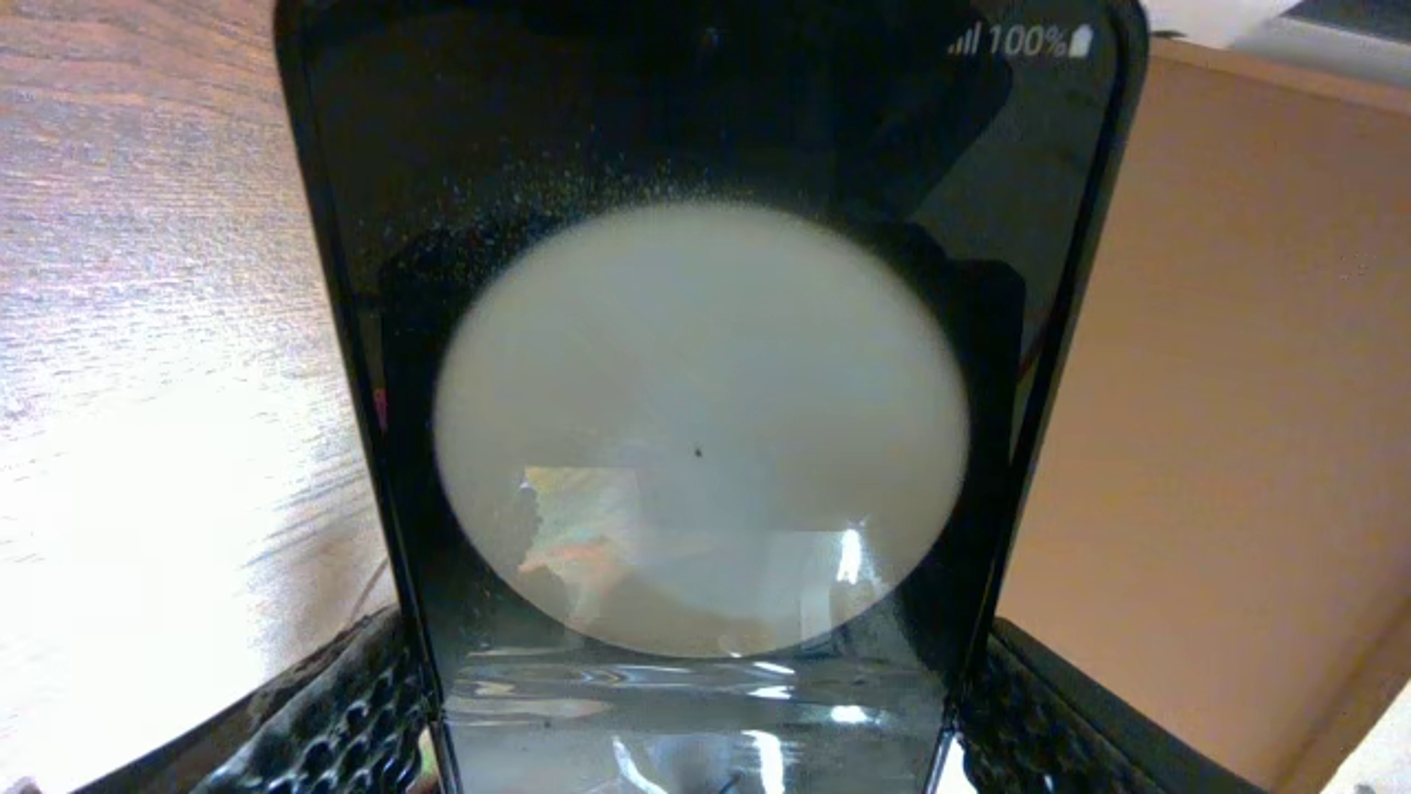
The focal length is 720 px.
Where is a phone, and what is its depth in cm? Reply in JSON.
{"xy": [708, 221], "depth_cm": 6.6}
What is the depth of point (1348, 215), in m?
0.689
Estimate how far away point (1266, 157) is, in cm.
70.3
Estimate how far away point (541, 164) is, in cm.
6.4
